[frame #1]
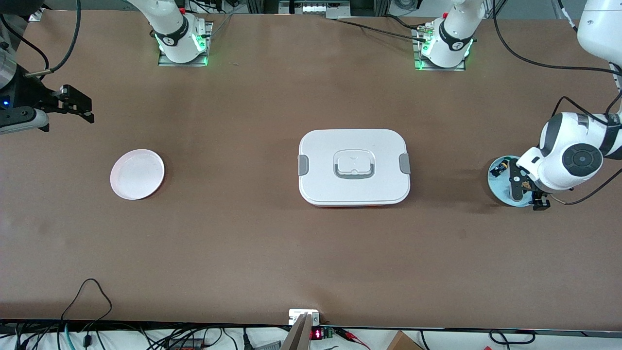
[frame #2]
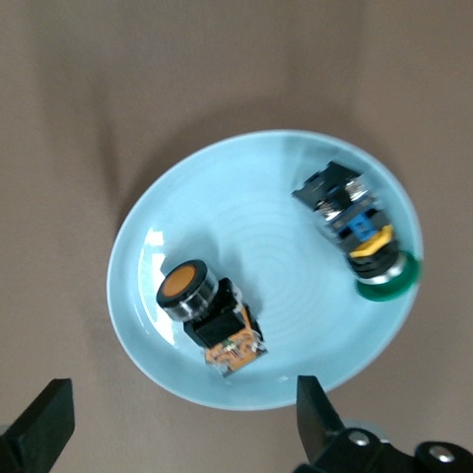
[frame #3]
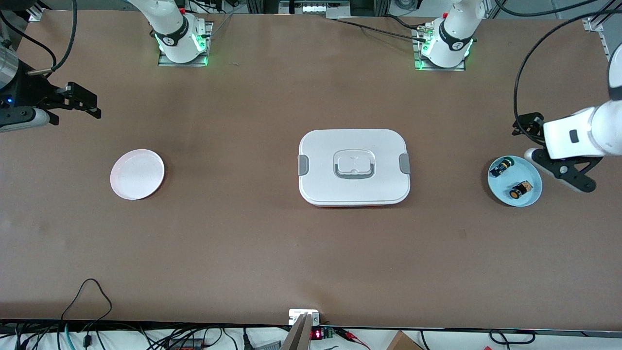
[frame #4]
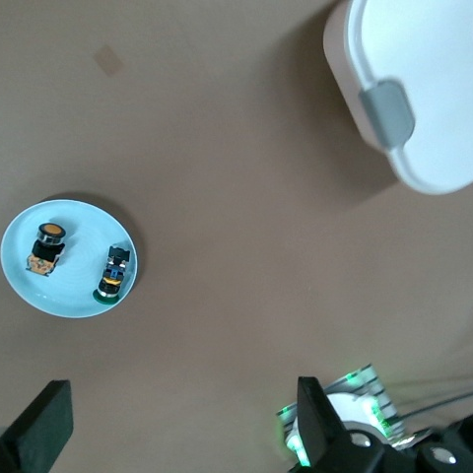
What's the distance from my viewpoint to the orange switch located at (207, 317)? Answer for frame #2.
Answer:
About 21.6 centimeters
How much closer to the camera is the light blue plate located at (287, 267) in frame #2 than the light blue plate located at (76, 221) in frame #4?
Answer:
28.9 centimeters
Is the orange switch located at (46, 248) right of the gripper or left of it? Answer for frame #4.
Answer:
Left
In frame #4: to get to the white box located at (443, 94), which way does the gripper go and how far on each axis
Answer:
22.9 centimeters right, then 18.2 centimeters up, then 20.8 centimeters forward
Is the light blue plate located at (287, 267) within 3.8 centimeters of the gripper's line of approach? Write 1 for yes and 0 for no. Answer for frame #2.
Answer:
0
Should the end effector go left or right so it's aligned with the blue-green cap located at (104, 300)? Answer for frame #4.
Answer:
Left
